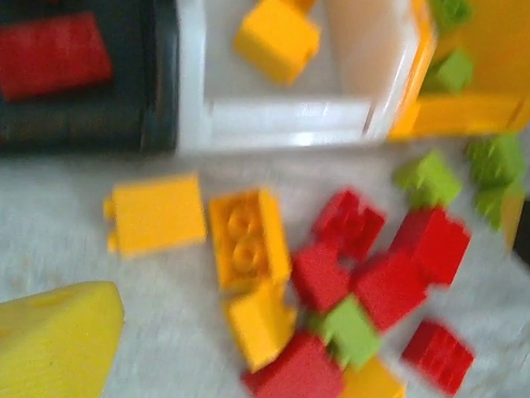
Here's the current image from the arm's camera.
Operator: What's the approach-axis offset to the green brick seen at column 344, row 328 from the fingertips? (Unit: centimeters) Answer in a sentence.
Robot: Looking down the gripper's axis, the fingertips are behind the green brick seen at column 344, row 328 by 9cm.
